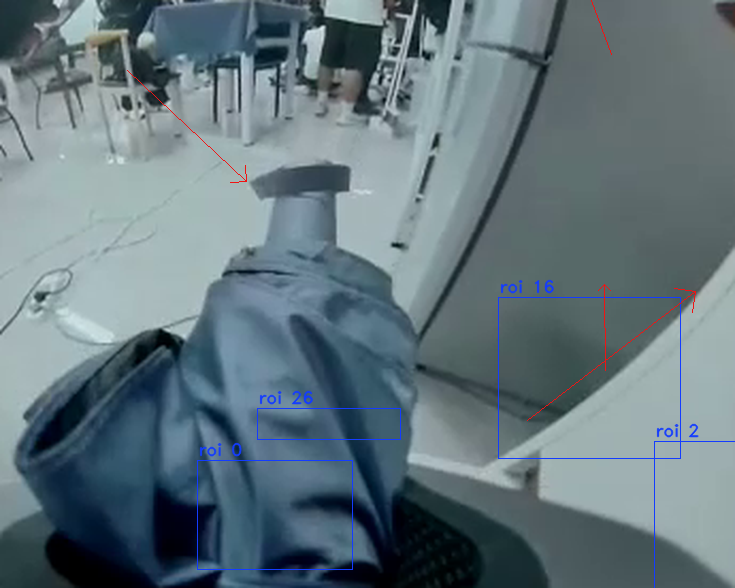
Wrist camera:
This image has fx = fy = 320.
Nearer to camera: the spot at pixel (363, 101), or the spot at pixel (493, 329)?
spot at pixel (493, 329)
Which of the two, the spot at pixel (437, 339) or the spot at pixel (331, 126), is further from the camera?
spot at pixel (331, 126)
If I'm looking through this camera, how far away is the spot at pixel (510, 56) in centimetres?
37.6
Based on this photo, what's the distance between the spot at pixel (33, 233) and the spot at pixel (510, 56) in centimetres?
151.8
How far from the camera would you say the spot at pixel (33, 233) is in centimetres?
79.1
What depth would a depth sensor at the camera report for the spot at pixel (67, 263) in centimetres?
74.3
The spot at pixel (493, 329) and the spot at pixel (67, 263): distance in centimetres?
123.1
